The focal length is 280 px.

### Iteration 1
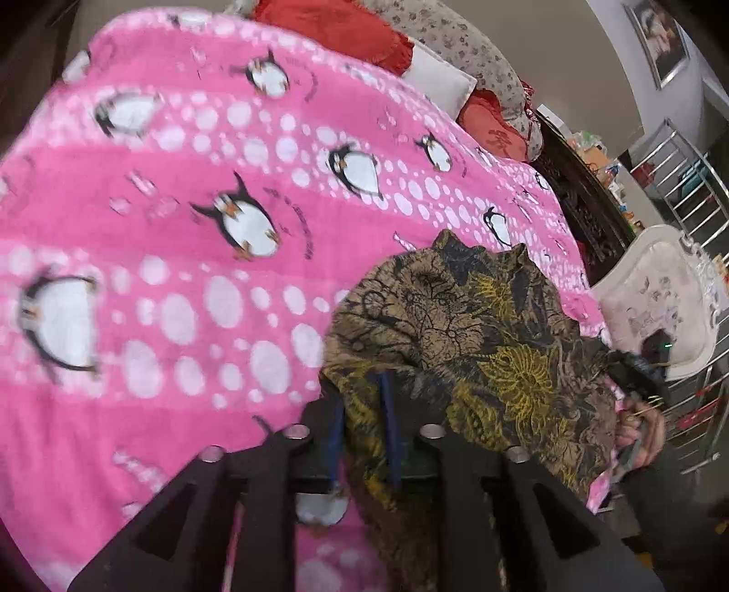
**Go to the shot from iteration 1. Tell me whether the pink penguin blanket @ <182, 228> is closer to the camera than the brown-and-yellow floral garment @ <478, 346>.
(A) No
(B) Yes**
(B)


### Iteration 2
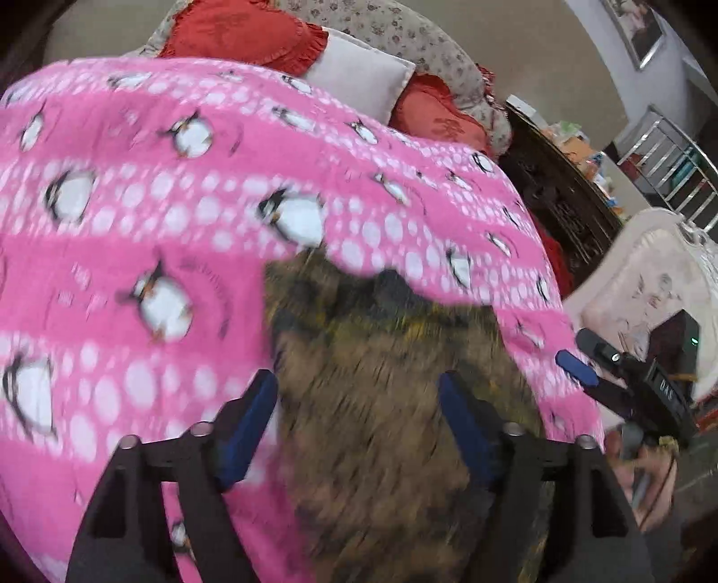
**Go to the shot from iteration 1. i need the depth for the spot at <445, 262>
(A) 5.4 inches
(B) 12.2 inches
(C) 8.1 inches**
(C)

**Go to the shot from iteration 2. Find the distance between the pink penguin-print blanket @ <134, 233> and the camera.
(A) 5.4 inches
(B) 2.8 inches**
(A)

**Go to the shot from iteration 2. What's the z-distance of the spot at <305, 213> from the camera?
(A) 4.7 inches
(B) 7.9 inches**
(B)

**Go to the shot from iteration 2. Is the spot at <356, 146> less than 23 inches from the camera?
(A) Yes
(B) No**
(A)

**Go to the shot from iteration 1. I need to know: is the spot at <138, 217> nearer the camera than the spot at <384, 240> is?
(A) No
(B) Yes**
(B)

